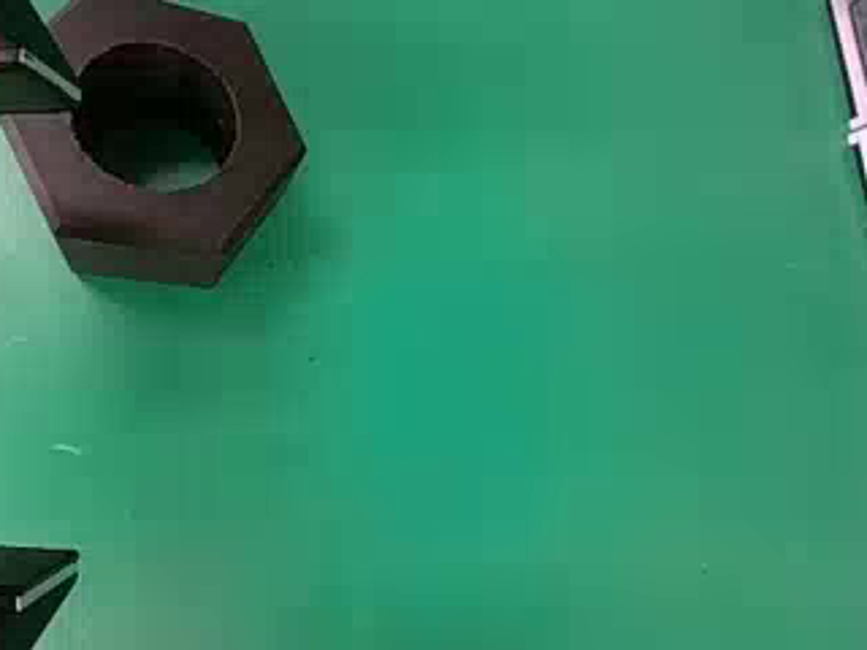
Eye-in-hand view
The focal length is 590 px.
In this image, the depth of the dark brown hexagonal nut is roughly 0.195 m.
